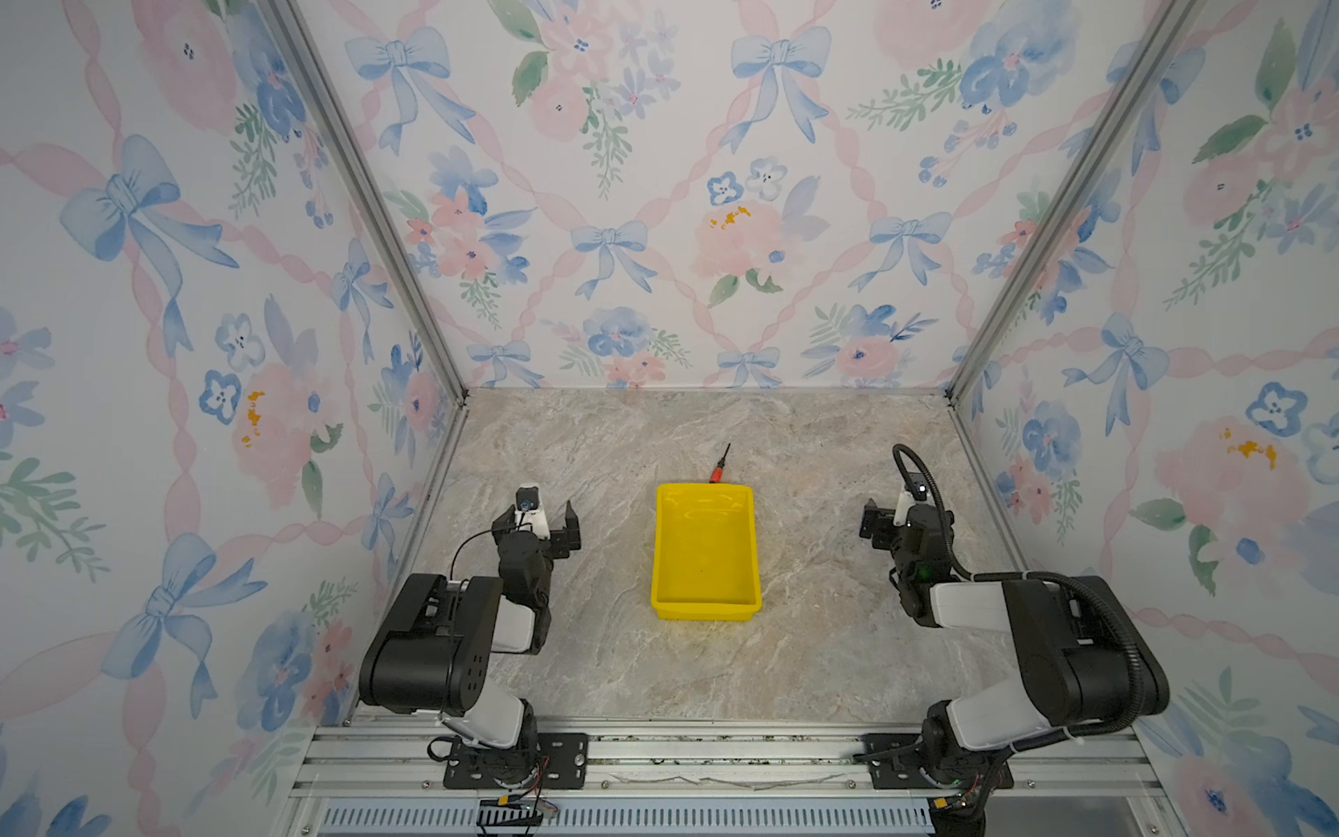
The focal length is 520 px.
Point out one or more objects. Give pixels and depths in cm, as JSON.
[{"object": "yellow plastic bin", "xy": [706, 561], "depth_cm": 95.5}]
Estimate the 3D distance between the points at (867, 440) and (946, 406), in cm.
25.3
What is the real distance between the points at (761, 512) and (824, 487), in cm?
14.9
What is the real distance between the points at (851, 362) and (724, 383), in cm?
29.5
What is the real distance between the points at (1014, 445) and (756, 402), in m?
0.535
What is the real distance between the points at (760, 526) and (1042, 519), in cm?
52.9
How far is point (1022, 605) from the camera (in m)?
0.495
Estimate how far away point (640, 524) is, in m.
1.004
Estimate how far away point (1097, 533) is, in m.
0.840
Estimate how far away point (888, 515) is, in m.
0.860
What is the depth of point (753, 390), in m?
1.248
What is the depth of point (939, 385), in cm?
125.7
